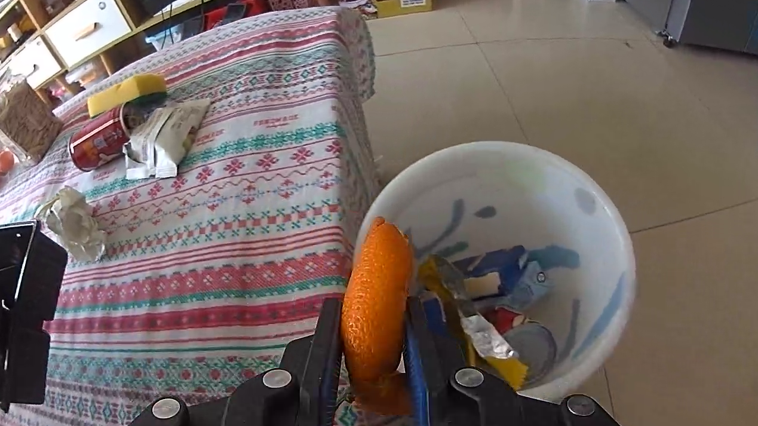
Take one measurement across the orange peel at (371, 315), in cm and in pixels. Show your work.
Actual size ≈ 1.8 cm
Edges: (341, 315), (405, 316)
Size in the image = √((405 - 341)² + (316 - 315)²) = 64 px
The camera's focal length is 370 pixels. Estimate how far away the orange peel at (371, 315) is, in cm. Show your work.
Distance from the camera = focal length · actual size / size in the image = 370 · 1.8 / 64 = 10.4 cm
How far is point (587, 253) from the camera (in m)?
0.252
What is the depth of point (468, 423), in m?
0.066
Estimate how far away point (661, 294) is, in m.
0.449
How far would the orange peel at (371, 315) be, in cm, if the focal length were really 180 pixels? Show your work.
Distance from the camera = focal length · actual size / size in the image = 180 · 1.8 / 64 = 5.1 cm
